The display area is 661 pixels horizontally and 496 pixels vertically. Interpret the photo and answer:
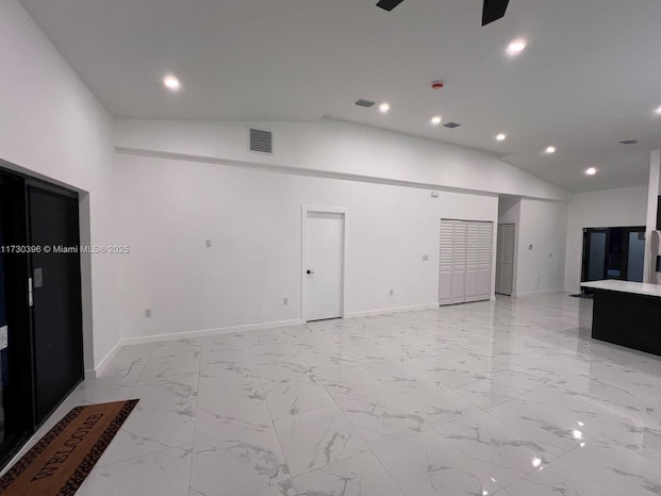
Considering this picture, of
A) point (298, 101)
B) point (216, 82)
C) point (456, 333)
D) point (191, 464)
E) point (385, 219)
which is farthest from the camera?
point (385, 219)

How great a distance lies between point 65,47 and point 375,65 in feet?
9.05

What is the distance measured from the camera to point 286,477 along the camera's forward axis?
1.84 m

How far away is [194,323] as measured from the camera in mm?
4374

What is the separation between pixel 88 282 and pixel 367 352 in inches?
131

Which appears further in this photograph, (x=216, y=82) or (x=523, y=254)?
(x=523, y=254)

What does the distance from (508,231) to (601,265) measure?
2.94 m

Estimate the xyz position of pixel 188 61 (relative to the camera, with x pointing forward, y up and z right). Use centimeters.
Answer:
(277, 176, -133)

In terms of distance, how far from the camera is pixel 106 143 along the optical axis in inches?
143

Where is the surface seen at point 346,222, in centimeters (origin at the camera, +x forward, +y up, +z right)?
(536, 46, 30)

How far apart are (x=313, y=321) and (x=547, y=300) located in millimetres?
6193

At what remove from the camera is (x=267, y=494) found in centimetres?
172

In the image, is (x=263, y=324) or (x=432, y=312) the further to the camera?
(x=432, y=312)

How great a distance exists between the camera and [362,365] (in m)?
3.49

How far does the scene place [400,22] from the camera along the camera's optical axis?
2479 mm

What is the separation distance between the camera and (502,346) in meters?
4.14

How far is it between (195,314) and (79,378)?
4.90ft

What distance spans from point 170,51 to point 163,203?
84.1 inches

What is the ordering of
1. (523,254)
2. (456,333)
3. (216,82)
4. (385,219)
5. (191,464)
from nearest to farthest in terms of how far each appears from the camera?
(191,464)
(216,82)
(456,333)
(385,219)
(523,254)

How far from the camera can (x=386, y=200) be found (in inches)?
227

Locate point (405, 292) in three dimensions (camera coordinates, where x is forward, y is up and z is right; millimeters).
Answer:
(6088, -931, 1566)

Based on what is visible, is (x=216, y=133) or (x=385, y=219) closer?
(x=216, y=133)

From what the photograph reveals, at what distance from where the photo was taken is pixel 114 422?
7.91 ft
